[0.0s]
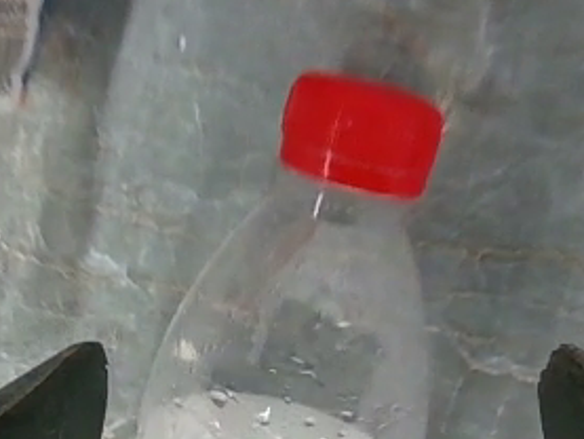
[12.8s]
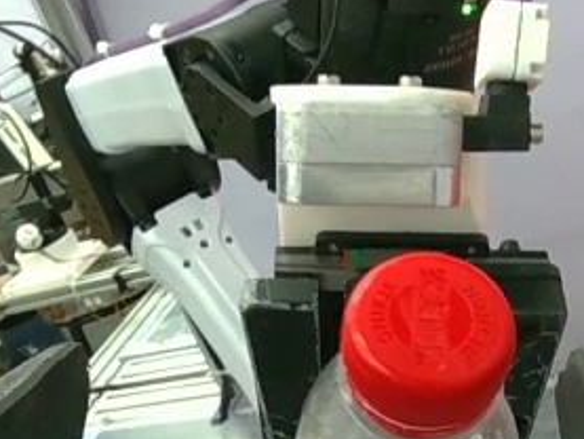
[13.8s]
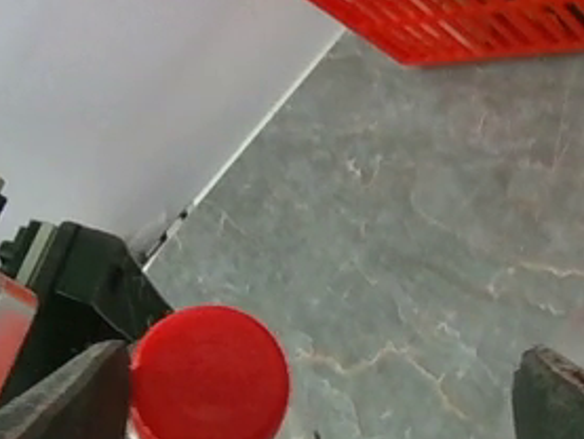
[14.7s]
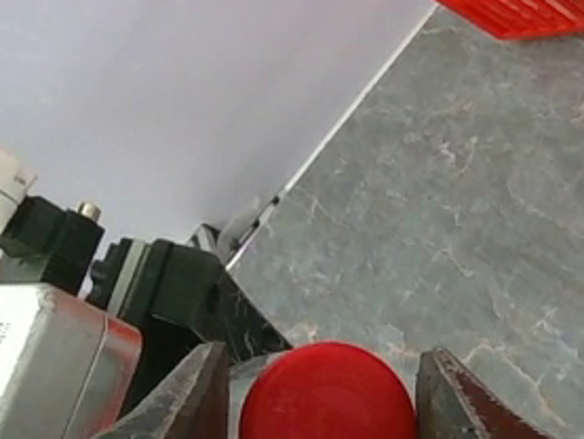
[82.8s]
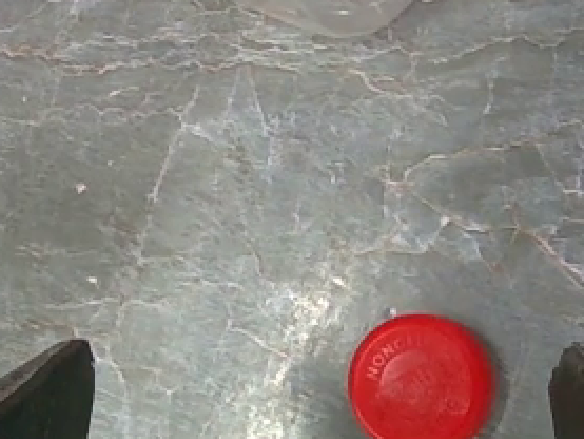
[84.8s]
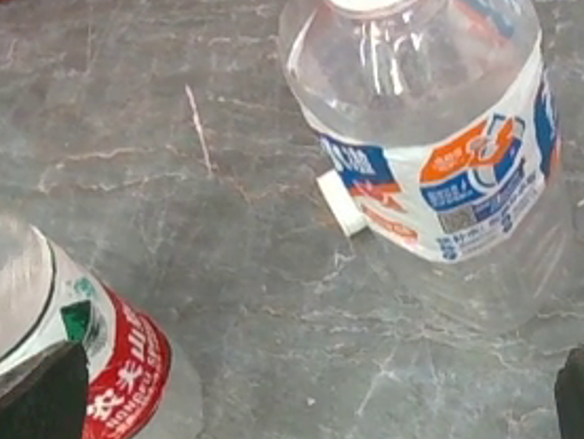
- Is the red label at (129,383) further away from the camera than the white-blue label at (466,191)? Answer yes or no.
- Yes
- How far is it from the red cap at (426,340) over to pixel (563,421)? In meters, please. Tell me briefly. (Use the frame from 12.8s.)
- The red cap at (426,340) and pixel (563,421) are 0.028 m apart.
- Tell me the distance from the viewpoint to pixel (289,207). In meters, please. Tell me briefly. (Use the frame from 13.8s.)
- Looking through the camera, pixel (289,207) is about 0.641 m away.
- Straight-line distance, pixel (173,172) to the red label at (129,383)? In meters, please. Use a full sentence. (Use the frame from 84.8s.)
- As the crow flies, pixel (173,172) to the red label at (129,383) is 0.163 m.
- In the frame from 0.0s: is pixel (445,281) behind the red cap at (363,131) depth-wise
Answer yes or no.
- Yes
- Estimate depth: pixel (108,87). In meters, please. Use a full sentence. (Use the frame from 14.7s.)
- By my estimate, pixel (108,87) is 0.705 m from the camera.
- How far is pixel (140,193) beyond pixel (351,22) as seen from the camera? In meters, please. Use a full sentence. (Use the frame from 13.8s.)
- The camera's distance to pixel (140,193) is greater than its distance to pixel (351,22) by 0.237 m.
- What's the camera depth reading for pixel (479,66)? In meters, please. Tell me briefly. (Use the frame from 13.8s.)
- From the lens, pixel (479,66) is about 0.564 m away.
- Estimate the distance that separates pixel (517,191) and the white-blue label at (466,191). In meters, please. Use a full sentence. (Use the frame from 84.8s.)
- The segment joining pixel (517,191) and the white-blue label at (466,191) has a length of 0.027 m.
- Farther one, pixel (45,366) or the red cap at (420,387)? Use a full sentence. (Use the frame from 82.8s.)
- As for pixel (45,366) and the red cap at (420,387), the farther away is the red cap at (420,387).
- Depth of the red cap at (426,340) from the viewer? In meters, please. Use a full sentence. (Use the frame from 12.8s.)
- Looking through the camera, the red cap at (426,340) is about 0.146 m away.
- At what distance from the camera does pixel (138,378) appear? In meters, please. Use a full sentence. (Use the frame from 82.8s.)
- Relative to the camera, pixel (138,378) sits at a depth of 0.213 m.
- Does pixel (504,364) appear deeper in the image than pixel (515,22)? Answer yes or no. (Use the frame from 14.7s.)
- No
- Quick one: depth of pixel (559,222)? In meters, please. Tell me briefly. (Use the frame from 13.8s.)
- Pixel (559,222) has a depth from the camera of 0.463 m.
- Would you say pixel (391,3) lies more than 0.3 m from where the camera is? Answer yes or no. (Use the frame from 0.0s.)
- No
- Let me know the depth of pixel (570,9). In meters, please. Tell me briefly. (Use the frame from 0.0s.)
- Pixel (570,9) has a depth from the camera of 0.185 m.
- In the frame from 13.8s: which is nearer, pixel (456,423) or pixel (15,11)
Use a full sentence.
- Weighing pixel (456,423) against pixel (15,11) for camera distance, the nearer is pixel (456,423).
